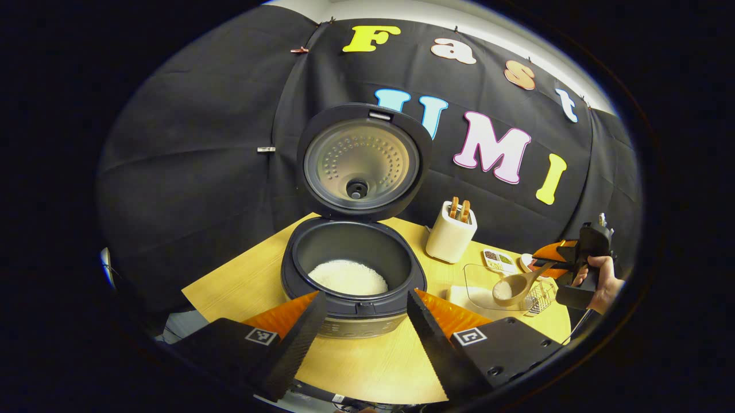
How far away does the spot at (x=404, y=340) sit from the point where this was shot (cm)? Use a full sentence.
The range from the camera to the spot at (x=404, y=340) is 25.7cm.
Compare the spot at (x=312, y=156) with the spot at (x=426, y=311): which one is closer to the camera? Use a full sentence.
For the spot at (x=312, y=156) versus the spot at (x=426, y=311), closer to the camera is the spot at (x=426, y=311).
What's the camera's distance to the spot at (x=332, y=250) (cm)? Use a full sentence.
The distance from the camera to the spot at (x=332, y=250) is 37.3cm.
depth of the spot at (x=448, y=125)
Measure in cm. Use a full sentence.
The distance between the camera and the spot at (x=448, y=125) comes out to 66.5cm.
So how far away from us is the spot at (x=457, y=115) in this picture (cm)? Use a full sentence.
In camera coordinates, the spot at (x=457, y=115) has a depth of 63.3cm.
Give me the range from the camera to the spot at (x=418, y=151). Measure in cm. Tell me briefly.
The camera is separated from the spot at (x=418, y=151) by 28.4cm.
